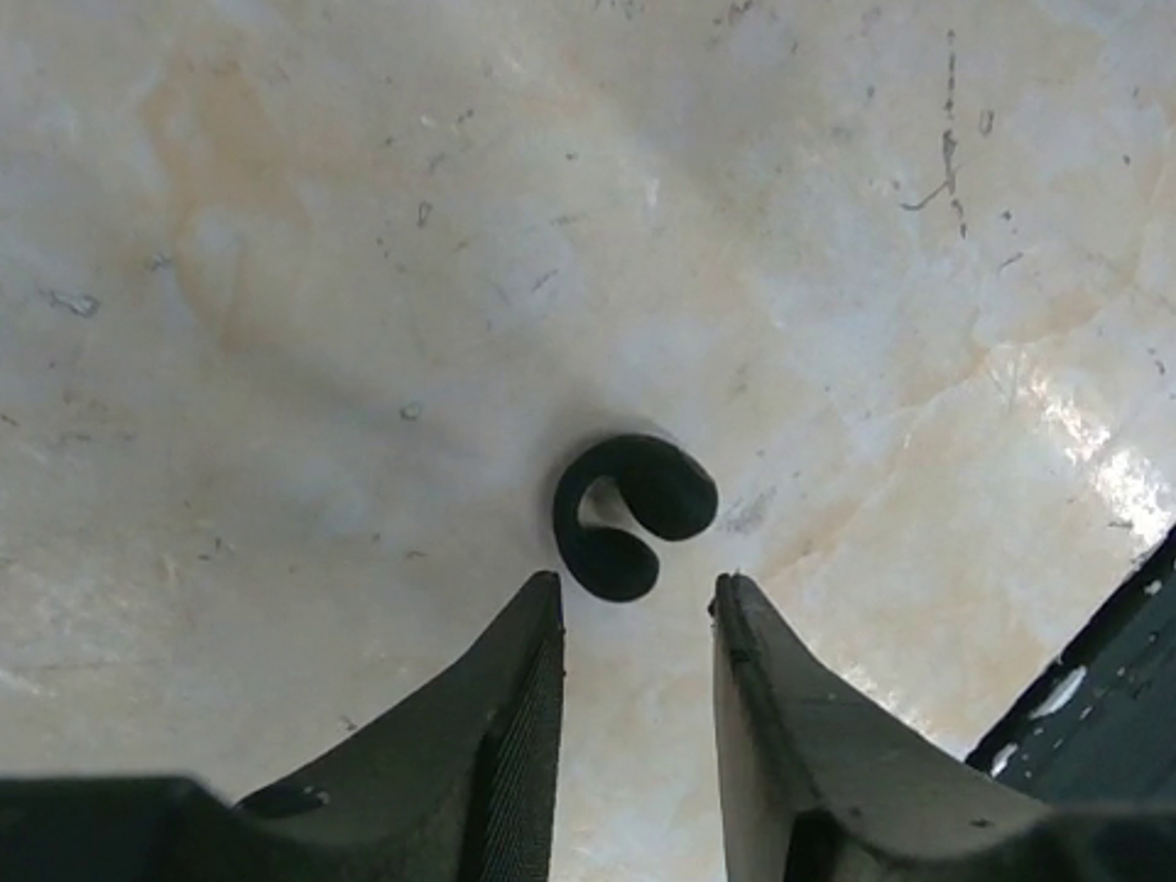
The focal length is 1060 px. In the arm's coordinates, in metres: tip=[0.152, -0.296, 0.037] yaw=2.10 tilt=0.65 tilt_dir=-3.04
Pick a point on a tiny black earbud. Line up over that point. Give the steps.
Tiny black earbud: pixel (662, 478)
Where the gripper would land: (593, 544)
Offset right in the image ≈ 0.011 m
Offset up in the image ≈ 0.010 m
Image right, in the arm's axes = (cos(yaw), sin(yaw)) = (cos(2.10), sin(2.10)) = (-0.505, 0.863)
Image up, in the arm's axes = (-sin(yaw), cos(yaw)) = (-0.863, -0.505)
Move = offset right × image right + offset up × image up = 0.011 × (-0.505, 0.863) + 0.010 × (-0.863, -0.505) = (-0.014, 0.004) m
Target = tip + move = (0.152, -0.296) + (-0.014, 0.004) = (0.138, -0.292) m
Length of the move = √((-0.014)² + 0.004²) = 0.015 m
Already lined up (within 0.02 m)? 0.015 < 0.02, so yes
